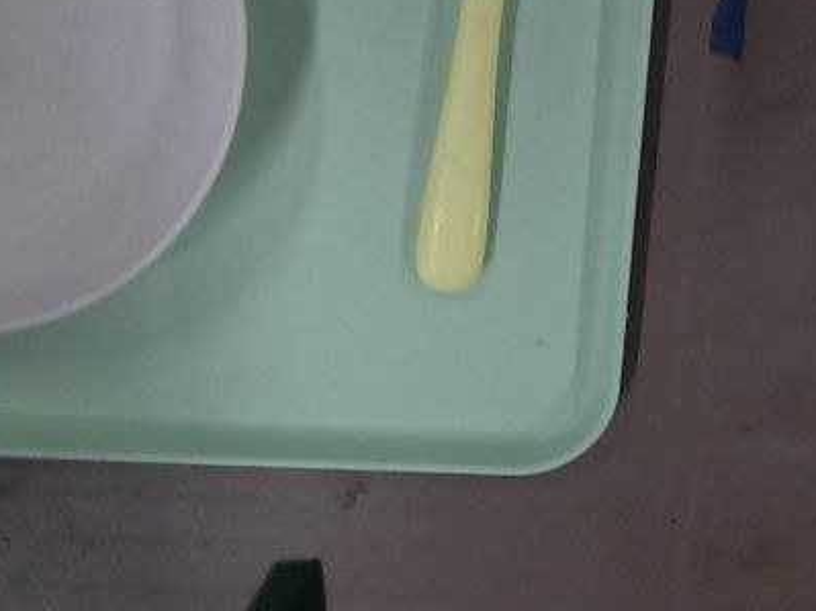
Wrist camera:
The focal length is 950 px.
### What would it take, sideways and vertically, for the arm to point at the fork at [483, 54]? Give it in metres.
Left by 0.030 meters, up by 0.100 meters

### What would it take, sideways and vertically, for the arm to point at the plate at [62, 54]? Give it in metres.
Left by 0.159 meters, up by 0.100 meters

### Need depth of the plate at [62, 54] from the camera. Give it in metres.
~0.290 meters

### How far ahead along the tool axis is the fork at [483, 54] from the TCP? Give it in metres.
~0.141 meters

